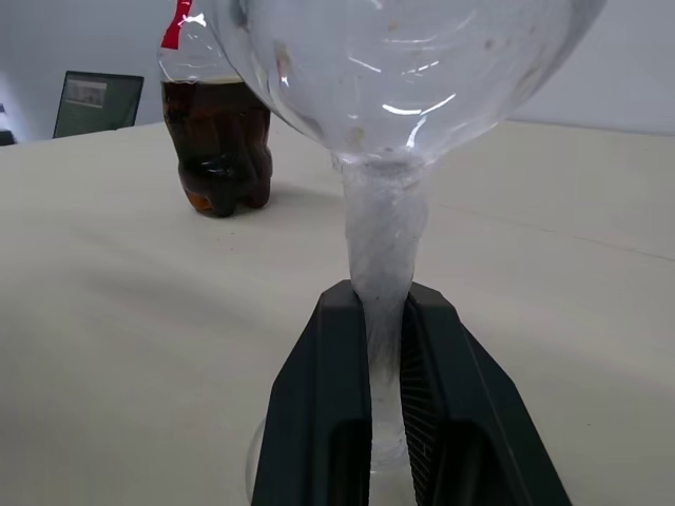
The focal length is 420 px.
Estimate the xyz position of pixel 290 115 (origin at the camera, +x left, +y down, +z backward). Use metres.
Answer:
(0.008, -0.027, -0.082)

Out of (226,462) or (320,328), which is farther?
(226,462)

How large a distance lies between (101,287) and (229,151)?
0.113m

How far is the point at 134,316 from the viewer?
0.631 feet

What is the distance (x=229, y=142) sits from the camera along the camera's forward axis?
10.47 inches

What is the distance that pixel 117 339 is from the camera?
6.95 inches

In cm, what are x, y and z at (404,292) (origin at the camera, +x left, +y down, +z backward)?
(-1.4, 0.7, -8.2)

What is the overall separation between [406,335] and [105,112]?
2.949ft

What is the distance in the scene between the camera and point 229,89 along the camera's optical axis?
24.7 centimetres

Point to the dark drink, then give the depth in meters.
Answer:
[219,148], 0.265 meters

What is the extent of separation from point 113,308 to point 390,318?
0.542ft

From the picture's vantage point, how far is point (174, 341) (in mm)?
176

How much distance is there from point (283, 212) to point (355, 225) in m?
0.245

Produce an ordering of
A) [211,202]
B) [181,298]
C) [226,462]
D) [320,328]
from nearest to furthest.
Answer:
[320,328] < [226,462] < [181,298] < [211,202]

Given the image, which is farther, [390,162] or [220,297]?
[220,297]

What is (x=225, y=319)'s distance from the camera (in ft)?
0.623

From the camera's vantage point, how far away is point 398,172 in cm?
7.5

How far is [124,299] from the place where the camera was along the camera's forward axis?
0.676 feet
